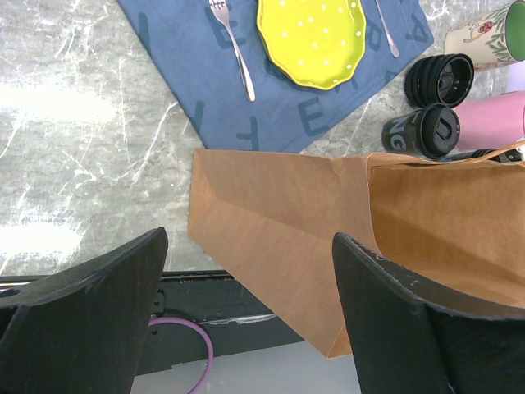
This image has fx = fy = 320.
Moving the cup away from the photo's centre by pulling: which side is the puller on, right or left?
1: left 2: right
Answer: 2
Scanning the gripper left-to-right across the camera view, does it line up with the cup before or after crossing where it is now?
1: after 2: before
Answer: 1
